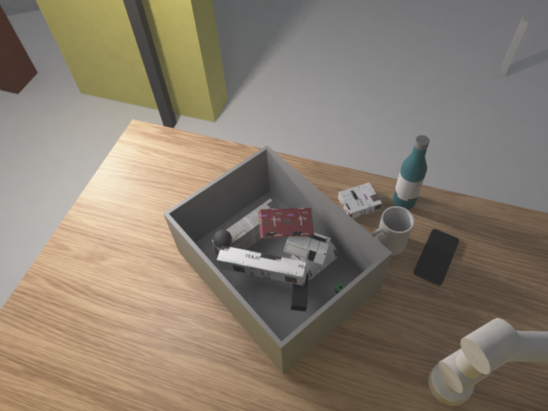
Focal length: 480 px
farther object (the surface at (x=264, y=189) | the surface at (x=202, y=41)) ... the surface at (x=202, y=41)
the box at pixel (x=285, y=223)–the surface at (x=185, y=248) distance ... 23.7 centimeters
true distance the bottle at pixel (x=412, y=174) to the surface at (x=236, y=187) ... 42.0 centimeters
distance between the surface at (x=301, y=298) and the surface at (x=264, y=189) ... 35.4 centimeters
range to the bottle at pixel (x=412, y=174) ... 112.9 centimeters
